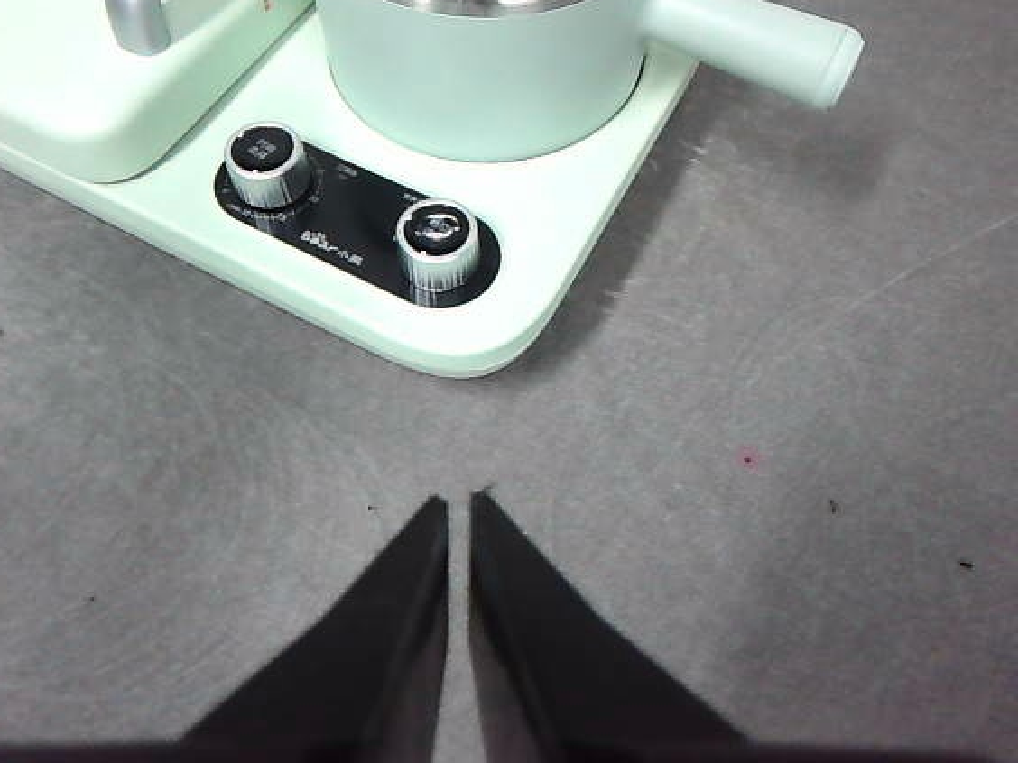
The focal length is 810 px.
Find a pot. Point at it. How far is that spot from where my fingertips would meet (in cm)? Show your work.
Where the fingertips would meet: pixel (461, 522), depth ≈ 12.3 cm
Pot: pixel (473, 67), depth ≈ 31.8 cm
Forward = object depth - fingertip depth = 31.8 - 12.3 = 19.5 cm
Right of the fingertips ≈ 0.6 cm
Down from the fingertips ≈ -13.1 cm
Straight-line distance = √(forward² + right² + down²) = √(19.5² + 0.6² + (-13.1)²) = 23.5 cm
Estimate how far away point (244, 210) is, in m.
0.350
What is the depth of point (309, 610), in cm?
32.0
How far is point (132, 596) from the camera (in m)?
0.324
